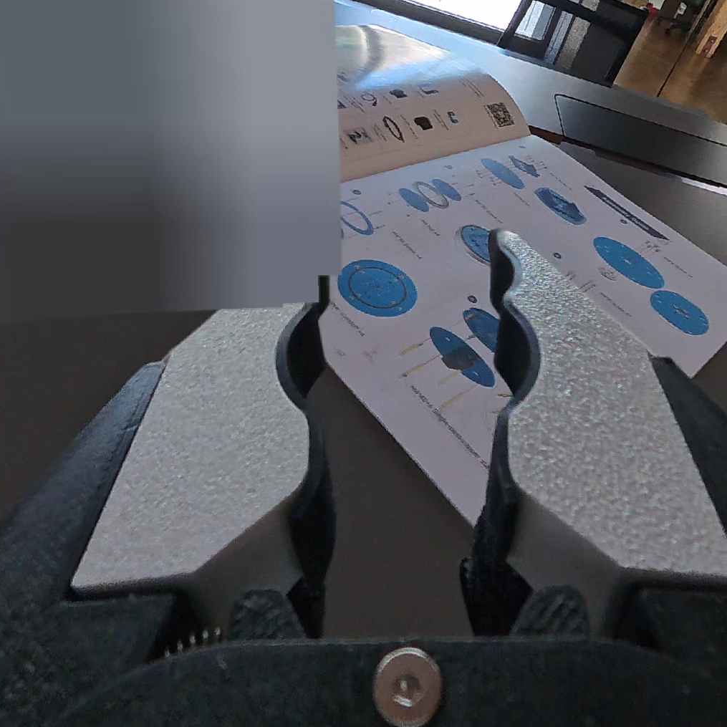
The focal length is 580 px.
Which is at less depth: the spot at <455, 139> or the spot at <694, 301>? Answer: the spot at <694, 301>
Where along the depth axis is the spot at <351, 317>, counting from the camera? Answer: about 0.265 m
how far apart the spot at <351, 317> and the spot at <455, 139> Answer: about 0.199 m
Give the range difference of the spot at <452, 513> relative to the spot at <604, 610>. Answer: about 0.147 m
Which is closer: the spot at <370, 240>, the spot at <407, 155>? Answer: the spot at <370, 240>
